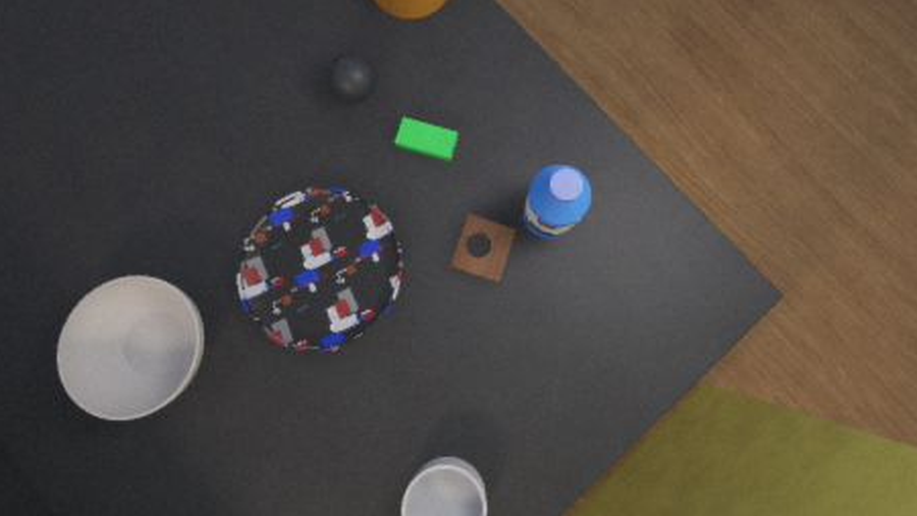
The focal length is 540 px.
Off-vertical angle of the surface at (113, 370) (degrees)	54
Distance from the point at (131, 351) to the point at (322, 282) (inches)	8.6
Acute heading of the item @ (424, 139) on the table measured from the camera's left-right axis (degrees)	17
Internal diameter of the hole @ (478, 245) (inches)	1.1
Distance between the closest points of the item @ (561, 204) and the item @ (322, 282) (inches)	5.7
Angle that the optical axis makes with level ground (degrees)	83
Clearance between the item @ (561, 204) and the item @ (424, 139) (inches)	4.0
